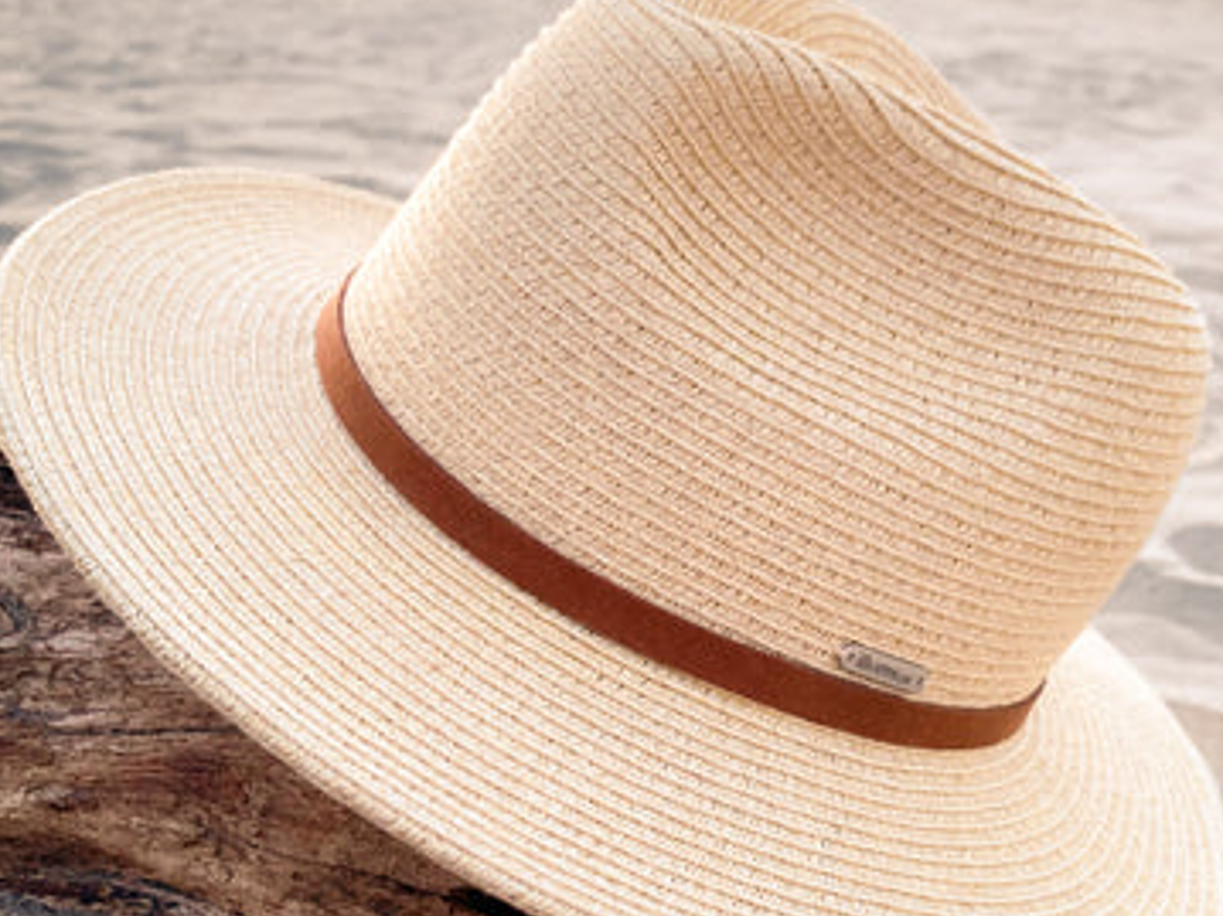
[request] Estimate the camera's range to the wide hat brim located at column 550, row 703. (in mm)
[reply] I'd say 520mm.
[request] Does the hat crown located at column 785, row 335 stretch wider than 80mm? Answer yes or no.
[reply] Yes.
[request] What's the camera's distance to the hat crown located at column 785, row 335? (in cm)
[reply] It's 54.2cm away.
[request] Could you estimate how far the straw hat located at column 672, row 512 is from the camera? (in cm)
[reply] Maybe 53.5cm.
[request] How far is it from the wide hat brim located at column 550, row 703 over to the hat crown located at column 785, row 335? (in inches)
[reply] ~4.1in
